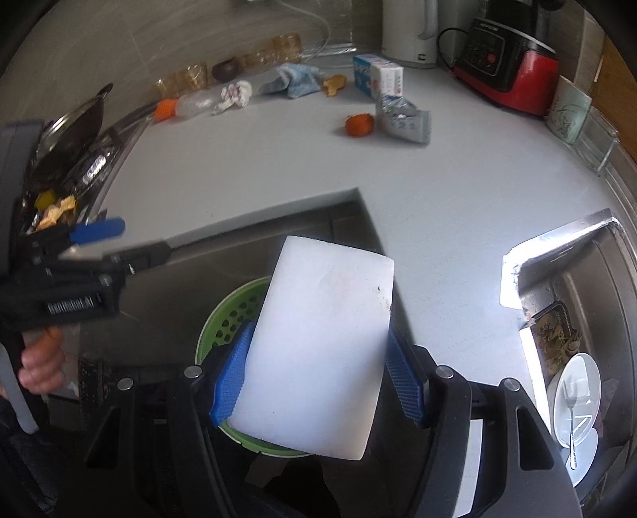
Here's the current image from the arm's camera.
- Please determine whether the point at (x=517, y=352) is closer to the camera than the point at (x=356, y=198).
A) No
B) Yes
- B
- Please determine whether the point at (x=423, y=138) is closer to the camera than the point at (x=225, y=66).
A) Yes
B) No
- A
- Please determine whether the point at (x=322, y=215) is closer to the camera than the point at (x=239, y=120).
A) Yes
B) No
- A
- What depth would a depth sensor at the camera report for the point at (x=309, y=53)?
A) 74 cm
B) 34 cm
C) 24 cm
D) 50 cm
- D
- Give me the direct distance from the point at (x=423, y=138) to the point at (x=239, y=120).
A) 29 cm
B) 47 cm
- A
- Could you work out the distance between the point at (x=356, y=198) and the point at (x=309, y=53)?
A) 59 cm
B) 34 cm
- A
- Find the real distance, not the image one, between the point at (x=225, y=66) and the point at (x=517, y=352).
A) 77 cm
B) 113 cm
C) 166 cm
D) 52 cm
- A
